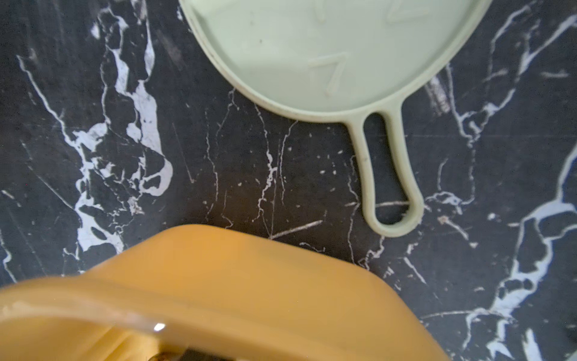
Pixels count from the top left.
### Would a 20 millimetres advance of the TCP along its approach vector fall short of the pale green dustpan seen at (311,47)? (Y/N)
Y

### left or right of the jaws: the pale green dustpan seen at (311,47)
right

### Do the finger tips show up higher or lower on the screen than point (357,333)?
higher

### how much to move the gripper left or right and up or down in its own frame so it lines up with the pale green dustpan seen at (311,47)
12 millimetres to the right, then 97 millimetres up

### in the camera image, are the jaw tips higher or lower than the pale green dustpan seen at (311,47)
lower

